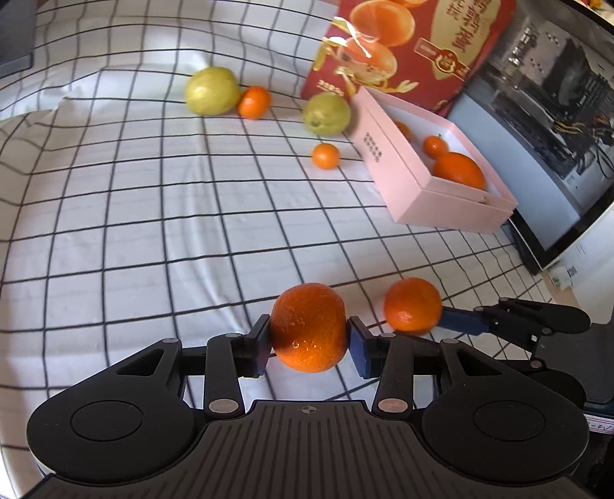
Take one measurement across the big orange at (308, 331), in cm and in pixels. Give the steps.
Real size ≈ 4.4 cm
Edge pixels: (308, 283), (309, 372)
Size in pixels = √((309 − 308)² + (372 − 283)²) = 89 px
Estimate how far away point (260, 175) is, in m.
0.262
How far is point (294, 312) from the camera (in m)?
0.130
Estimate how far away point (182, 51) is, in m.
0.260
